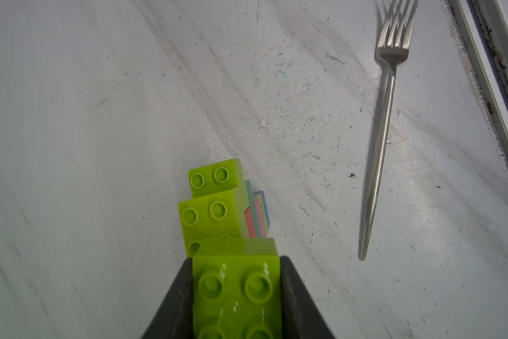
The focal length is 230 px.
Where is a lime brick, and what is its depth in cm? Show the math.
Location: (236, 265)
Edge pixels: (193, 289), (279, 288)
Apparent size = sqrt((279 - 193)^2 + (289 - 288)^2) = 86 px
Real size: about 2.9 cm
Depth = focal length * real size / apparent size = 230 * 2.9 / 86 = 7.8 cm
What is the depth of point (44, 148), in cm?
27.5
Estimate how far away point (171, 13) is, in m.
0.254
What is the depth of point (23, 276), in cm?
26.9
